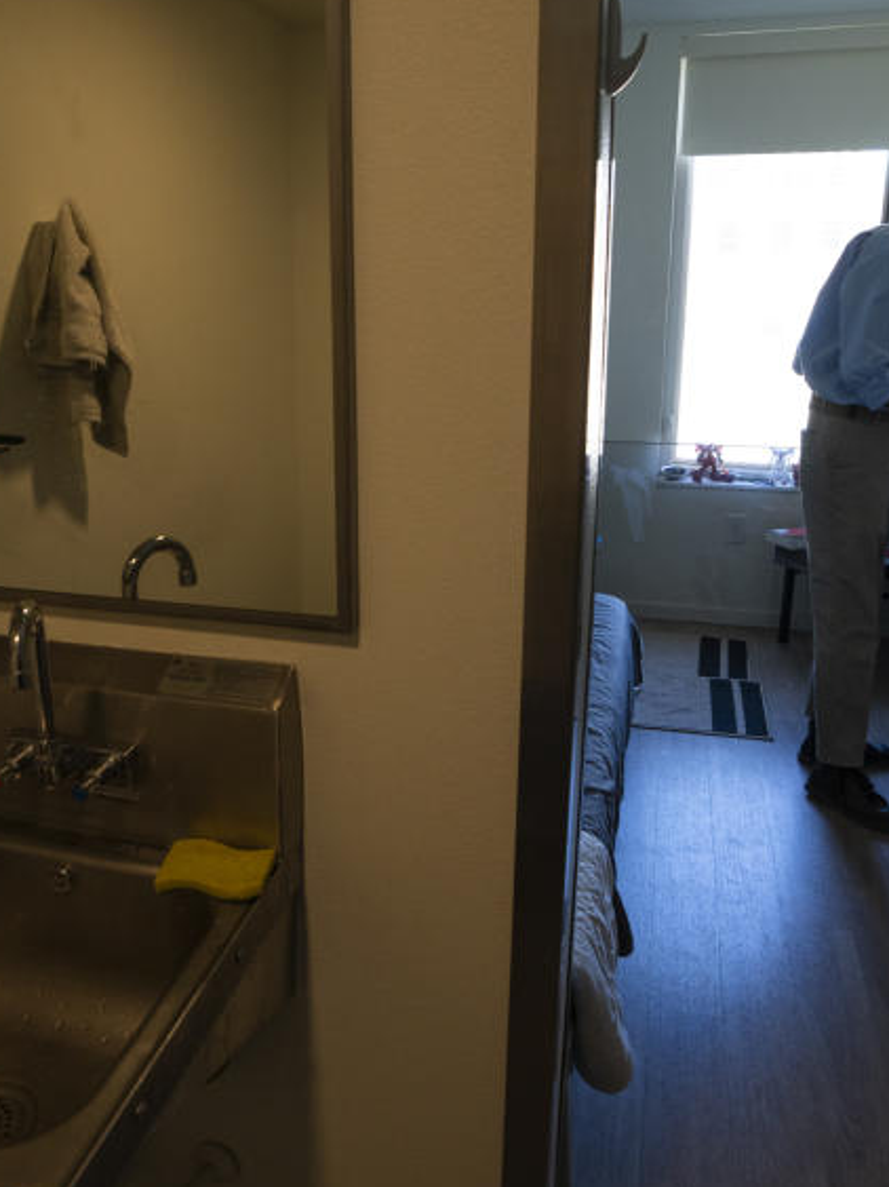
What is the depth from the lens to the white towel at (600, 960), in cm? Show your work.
Edges: (579, 833), (607, 1095)
True span parallel to the image plane ≈ 38.1 cm
Apparent span = sqrt((607 - 579)^2 + (1095 - 833)^2) = 263 px
Focal length ≈ 1030 px
Distance from the camera = focal length * true span / apparent span = 1030 * 38.1 / 263 = 149.2 cm
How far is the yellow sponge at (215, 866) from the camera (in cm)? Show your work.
Edges: (161, 861), (270, 878)
True span parallel to the image plane ≈ 12.1 cm
Apparent span = sqrt((270 - 161)^2 + (878 - 861)^2) = 110 px
Distance from the camera = focal length * true span / apparent span = 1030 * 12.1 / 110 = 113.3 cm
